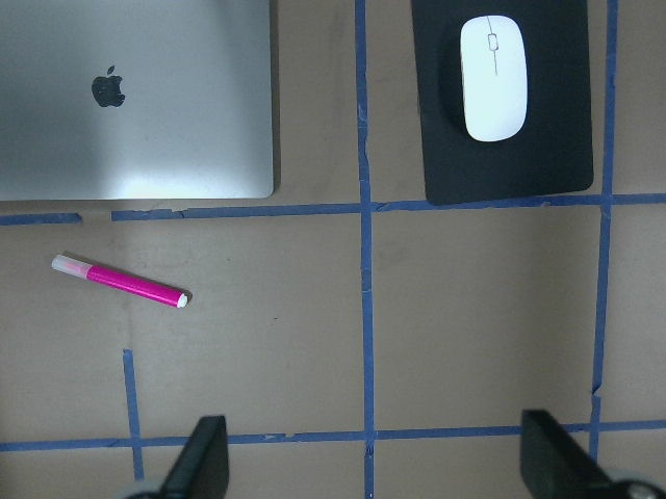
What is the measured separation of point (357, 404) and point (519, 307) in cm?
19.5

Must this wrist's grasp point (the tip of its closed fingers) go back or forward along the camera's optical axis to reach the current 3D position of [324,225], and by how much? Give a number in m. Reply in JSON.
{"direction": "forward", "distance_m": 0.316}

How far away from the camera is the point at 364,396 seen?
500 mm

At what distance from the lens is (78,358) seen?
491 millimetres

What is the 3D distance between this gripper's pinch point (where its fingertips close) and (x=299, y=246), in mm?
328

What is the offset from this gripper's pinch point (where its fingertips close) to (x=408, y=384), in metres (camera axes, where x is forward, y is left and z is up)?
(0.340, -0.061, -0.083)

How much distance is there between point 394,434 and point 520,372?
0.480 ft

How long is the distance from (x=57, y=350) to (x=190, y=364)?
0.14 metres

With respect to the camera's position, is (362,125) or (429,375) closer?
(362,125)

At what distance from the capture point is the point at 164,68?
1.474ft

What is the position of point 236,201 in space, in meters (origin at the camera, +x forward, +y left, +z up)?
(0.471, 0.100, 0.044)

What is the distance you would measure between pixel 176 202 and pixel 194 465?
1.271 ft

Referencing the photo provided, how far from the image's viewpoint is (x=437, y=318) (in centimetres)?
49.0

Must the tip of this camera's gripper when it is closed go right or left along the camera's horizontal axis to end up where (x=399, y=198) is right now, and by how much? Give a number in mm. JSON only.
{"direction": "right", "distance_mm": 48}

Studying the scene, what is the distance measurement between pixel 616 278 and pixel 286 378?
0.35m

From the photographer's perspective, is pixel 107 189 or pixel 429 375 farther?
pixel 429 375

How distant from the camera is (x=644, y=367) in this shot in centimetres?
50.0

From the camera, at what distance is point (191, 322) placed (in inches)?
19.19

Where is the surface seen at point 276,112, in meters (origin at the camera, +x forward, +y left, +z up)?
(0.460, 0.060, 0.128)

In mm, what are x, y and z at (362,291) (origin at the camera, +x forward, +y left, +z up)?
(485, -24, -46)

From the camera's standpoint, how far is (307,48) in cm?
45.3

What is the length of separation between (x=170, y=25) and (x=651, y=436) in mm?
642

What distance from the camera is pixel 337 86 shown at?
1.502 feet

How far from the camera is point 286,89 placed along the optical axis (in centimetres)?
45.7

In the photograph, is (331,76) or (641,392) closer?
(331,76)
